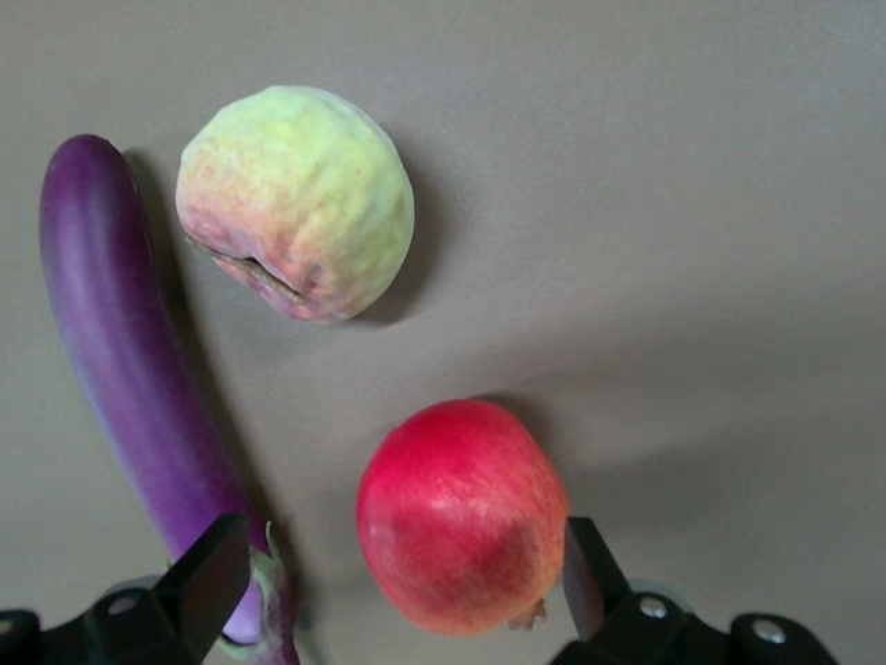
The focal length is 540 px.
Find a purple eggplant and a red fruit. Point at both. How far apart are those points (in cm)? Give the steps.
Purple eggplant: pixel (100, 270), depth: about 20.5 cm
Red fruit: pixel (463, 509), depth: about 15.8 cm
Gap in the image plane: about 15.8 cm
Depth gap = 20.5 - 15.8 = 4.7 cm
Total distance = sqrt(gap in the image plane^2 + depth gap^2) = sqrt(15.8^2 + 4.7^2) = 16.5 cm
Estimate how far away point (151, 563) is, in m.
0.256
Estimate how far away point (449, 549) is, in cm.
15.8
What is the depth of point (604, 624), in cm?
10.2
